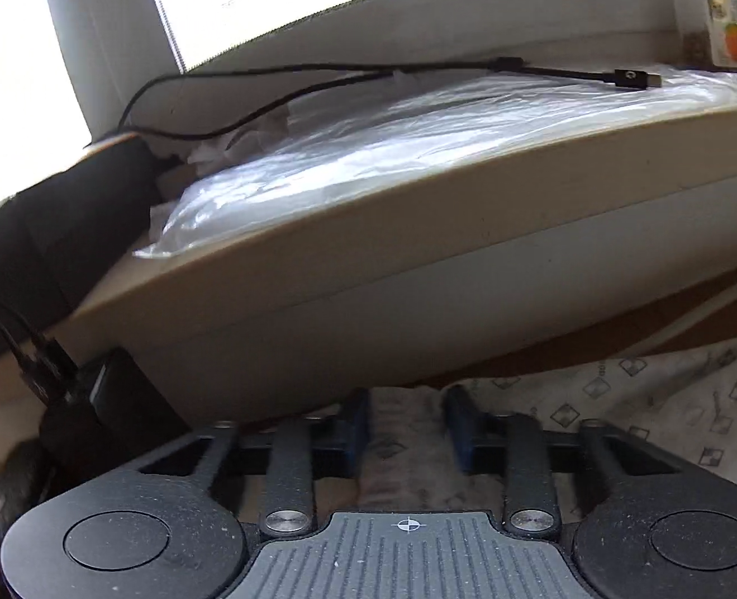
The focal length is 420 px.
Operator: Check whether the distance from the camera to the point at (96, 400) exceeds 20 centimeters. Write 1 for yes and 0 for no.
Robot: 0
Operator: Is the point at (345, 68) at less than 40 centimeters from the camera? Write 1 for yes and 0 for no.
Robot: 1
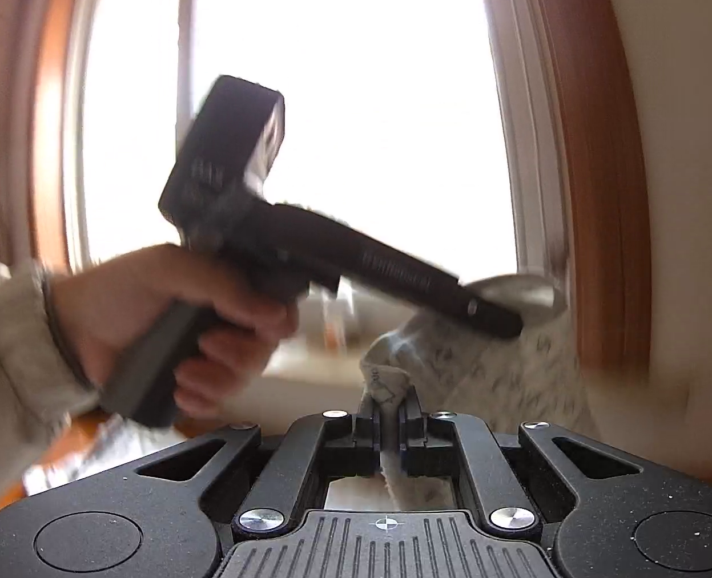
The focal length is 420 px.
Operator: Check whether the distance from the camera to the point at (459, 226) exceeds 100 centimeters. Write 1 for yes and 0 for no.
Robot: 0
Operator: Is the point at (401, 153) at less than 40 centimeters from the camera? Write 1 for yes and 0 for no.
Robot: 0
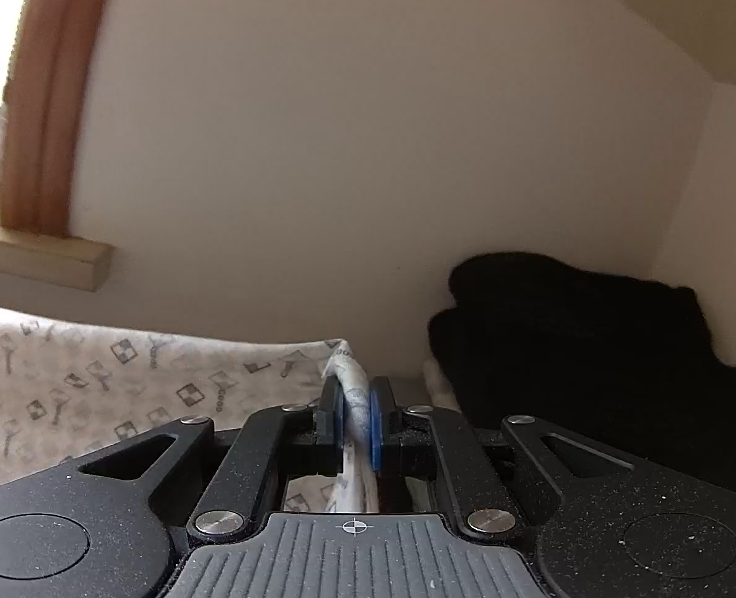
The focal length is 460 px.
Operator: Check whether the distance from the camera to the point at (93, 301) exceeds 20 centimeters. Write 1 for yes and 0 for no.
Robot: 1
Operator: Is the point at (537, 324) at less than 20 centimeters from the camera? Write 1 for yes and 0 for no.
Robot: 0
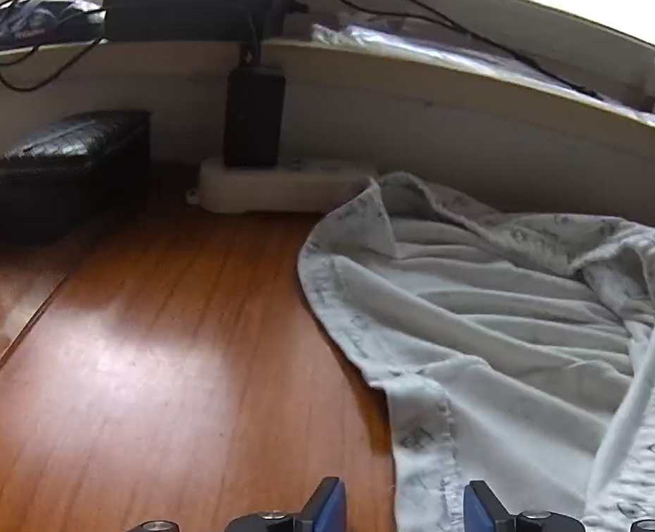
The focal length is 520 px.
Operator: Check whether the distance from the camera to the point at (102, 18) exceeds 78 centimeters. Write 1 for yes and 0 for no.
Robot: 0
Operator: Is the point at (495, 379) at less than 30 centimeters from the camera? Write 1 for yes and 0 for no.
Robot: 1
